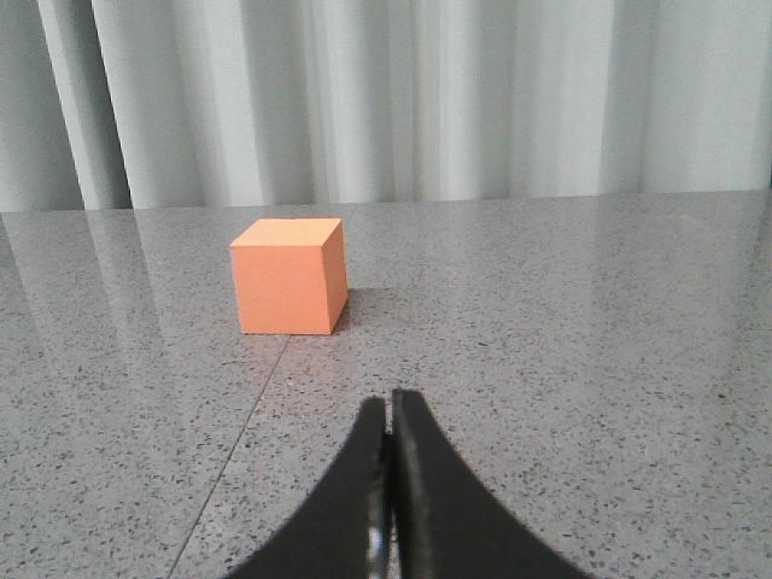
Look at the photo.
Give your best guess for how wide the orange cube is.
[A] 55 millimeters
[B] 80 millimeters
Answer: [B] 80 millimeters
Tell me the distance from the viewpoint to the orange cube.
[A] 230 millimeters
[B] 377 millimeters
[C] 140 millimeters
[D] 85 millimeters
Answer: [B] 377 millimeters
